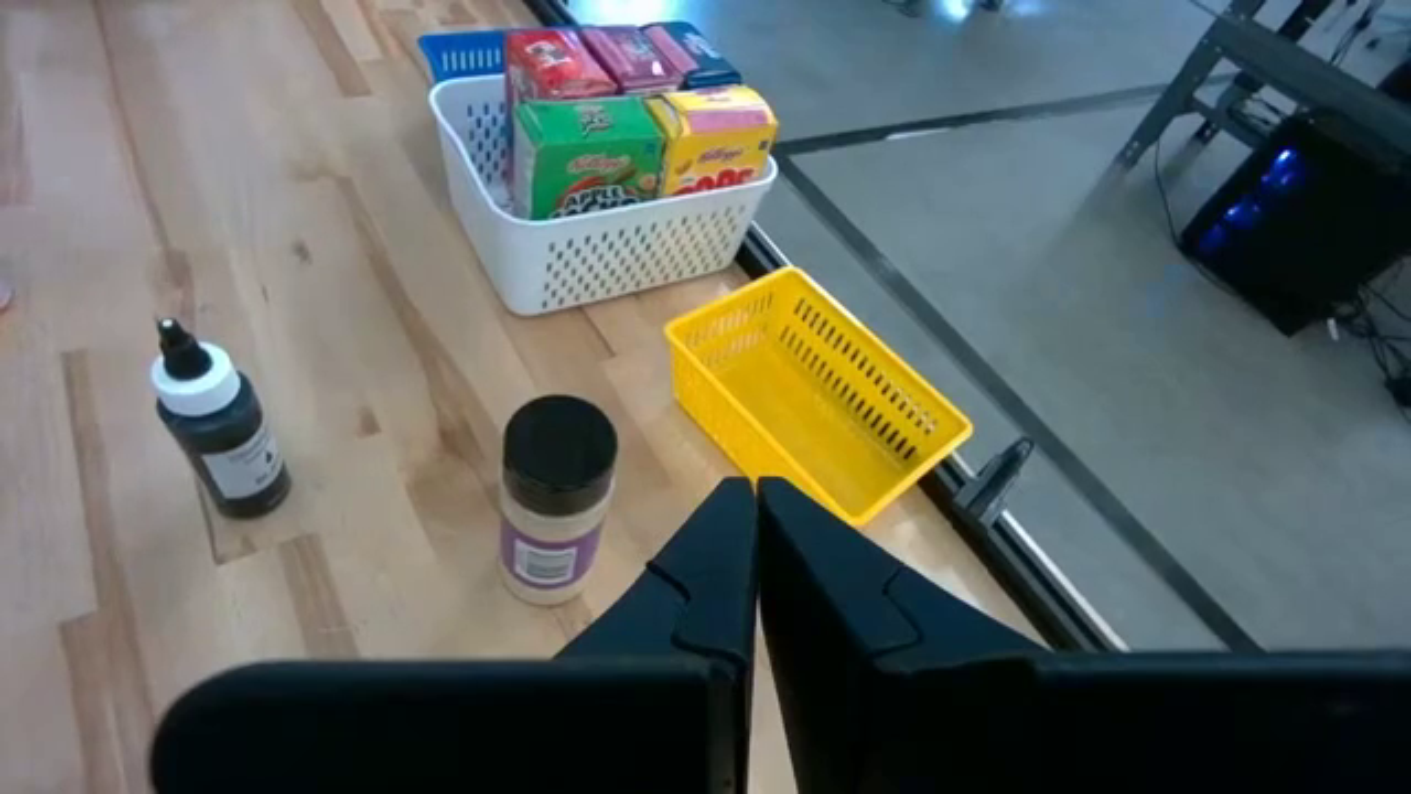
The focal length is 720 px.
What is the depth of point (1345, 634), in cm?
151.2
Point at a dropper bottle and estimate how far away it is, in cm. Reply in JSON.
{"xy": [208, 404], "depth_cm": 28.0}
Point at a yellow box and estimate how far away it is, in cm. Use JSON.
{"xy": [717, 122], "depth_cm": 41.1}
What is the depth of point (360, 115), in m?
0.55
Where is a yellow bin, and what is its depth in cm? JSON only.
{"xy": [825, 417], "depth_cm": 45.5}
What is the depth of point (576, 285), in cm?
44.7
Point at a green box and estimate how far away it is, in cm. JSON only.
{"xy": [585, 140], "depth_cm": 37.7}
